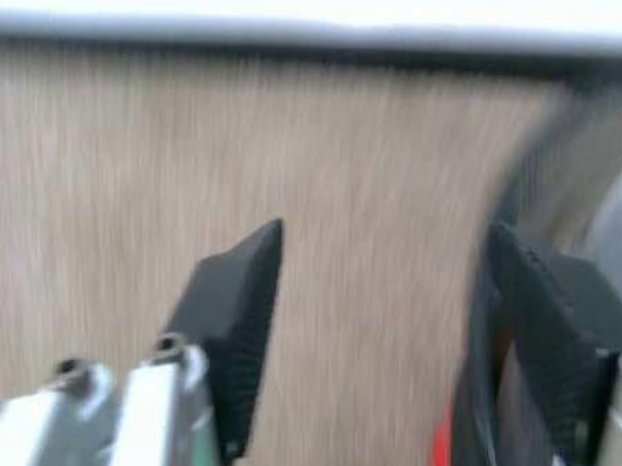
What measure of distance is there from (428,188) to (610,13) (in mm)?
234

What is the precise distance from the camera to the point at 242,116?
1.706 ft

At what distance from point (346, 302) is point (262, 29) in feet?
0.793

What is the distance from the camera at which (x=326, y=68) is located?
0.538 m

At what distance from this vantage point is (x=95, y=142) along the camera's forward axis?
515 mm

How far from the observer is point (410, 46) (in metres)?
0.494

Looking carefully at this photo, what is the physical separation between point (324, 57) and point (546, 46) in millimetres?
247

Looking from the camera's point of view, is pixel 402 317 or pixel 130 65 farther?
pixel 130 65

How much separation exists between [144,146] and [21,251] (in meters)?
0.142

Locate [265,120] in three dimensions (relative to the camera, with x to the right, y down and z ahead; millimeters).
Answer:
(-50, -94, 516)

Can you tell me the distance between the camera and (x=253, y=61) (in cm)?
53.0

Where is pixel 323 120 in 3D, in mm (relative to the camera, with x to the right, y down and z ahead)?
(15, -95, 512)

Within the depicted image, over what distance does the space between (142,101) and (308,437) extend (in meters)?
0.342

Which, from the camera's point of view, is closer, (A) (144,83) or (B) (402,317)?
(B) (402,317)

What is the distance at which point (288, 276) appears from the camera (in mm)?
446

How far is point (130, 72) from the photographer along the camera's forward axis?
0.550m

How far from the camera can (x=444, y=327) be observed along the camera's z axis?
1.383ft

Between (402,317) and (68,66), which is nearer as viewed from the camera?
(402,317)

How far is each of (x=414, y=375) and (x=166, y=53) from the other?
0.389 metres

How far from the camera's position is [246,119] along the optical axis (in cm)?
51.9

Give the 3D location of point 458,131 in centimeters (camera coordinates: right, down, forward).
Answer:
(16.9, -8.6, 50.2)
